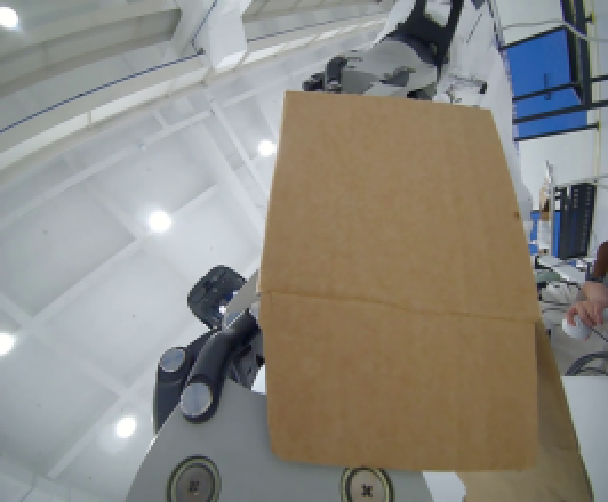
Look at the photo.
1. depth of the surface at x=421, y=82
Roughly 14 cm.
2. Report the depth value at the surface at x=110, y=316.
Roughly 301 cm.
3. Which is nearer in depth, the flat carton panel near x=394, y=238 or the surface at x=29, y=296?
The flat carton panel near x=394, y=238.
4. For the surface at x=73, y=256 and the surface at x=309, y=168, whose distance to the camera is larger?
The surface at x=73, y=256.
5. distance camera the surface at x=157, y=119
Roughly 285 cm.
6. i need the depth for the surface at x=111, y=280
Roughly 295 cm.
